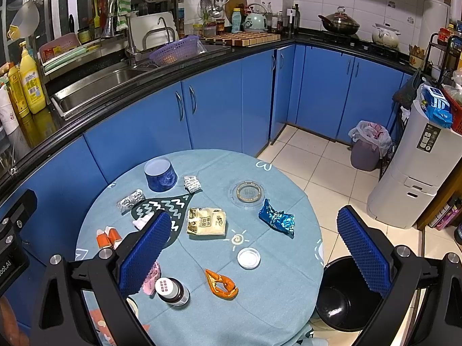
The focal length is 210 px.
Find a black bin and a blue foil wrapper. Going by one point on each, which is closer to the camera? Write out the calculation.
Black bin: at (342, 295), depth ~ 56.1 cm
Blue foil wrapper: at (276, 218), depth ~ 39.2 cm
Compare the depths: 39.2 < 56.1
Closer: blue foil wrapper
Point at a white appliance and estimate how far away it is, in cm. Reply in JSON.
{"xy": [419, 170], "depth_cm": 77.4}
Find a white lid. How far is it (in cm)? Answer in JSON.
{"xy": [248, 258], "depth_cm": 34.0}
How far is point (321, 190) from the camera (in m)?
1.258
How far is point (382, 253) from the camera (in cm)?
6.6
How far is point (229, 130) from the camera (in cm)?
103.5
